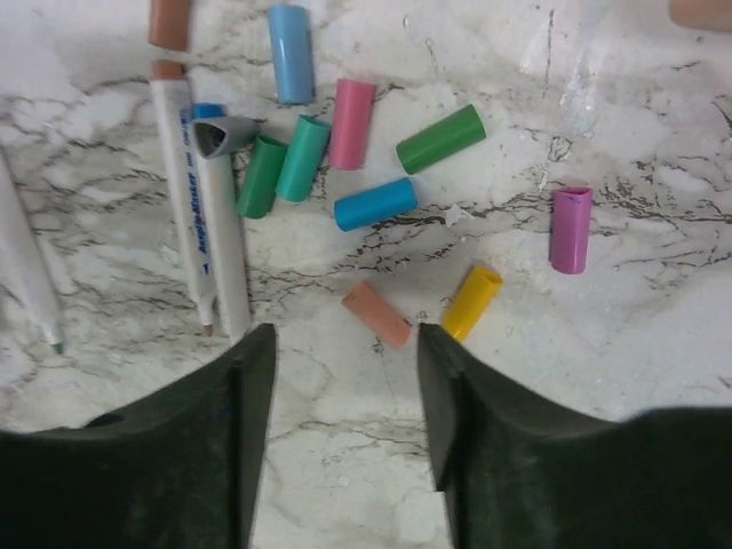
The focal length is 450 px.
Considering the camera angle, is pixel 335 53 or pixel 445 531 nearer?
pixel 445 531

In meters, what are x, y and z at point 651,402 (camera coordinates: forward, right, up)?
(0.192, 0.122, -0.054)

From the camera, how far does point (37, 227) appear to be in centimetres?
19.9

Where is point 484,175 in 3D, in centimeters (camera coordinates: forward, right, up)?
(16.6, 4.3, 3.7)

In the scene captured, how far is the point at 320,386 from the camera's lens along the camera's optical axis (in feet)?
0.693

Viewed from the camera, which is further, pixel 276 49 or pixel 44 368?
pixel 44 368

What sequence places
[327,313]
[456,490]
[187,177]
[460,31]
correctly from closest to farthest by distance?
[456,490]
[460,31]
[187,177]
[327,313]

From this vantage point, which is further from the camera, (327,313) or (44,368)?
(44,368)

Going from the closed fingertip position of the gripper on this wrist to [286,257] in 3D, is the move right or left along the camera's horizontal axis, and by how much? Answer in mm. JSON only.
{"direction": "left", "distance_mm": 27}

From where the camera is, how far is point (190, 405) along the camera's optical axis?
0.081 m

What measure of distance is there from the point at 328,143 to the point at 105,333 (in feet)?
0.474

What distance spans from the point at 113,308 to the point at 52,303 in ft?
0.095

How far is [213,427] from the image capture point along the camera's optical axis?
0.265 ft

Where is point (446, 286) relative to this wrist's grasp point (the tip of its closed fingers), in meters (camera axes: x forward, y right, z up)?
(0.035, 0.039, 0.014)

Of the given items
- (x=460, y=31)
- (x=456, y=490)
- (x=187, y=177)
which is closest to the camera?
(x=456, y=490)

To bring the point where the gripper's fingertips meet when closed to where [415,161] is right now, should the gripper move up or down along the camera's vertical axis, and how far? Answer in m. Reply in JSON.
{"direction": "up", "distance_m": 0.059}

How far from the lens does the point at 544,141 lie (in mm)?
159

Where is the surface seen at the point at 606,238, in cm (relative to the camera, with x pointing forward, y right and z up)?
(16.9, 9.0, 1.4)

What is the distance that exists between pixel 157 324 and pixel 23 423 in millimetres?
116

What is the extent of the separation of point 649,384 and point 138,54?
243mm

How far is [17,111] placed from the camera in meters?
0.180

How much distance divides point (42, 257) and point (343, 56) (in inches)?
6.44

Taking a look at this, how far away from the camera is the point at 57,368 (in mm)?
229

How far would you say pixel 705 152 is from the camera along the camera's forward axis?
15.4cm

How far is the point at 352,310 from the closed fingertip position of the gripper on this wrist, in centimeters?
3.7

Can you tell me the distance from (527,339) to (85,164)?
7.81 inches

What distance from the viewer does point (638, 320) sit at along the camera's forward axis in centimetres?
18.0
